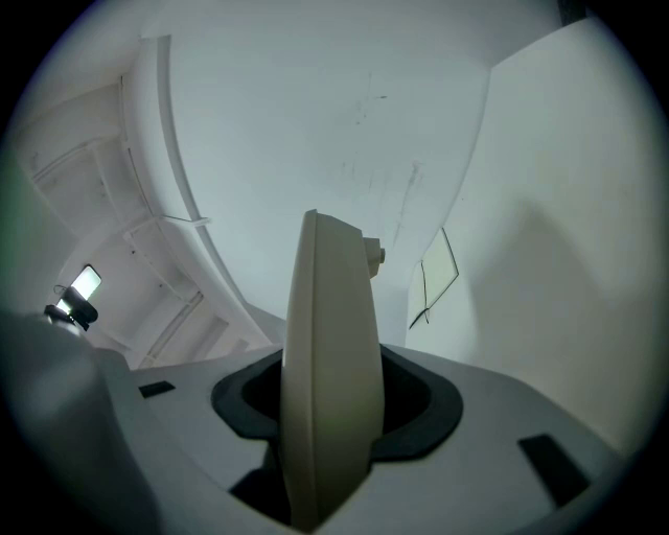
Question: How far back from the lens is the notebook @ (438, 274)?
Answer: Approximately 0.394 m.

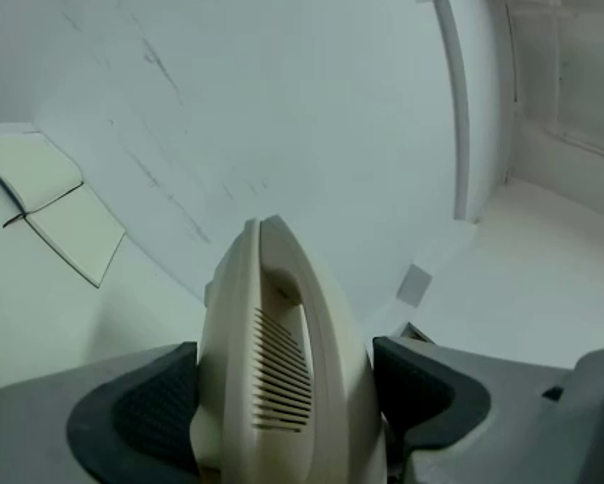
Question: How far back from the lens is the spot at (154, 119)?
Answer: Approximately 0.360 m.

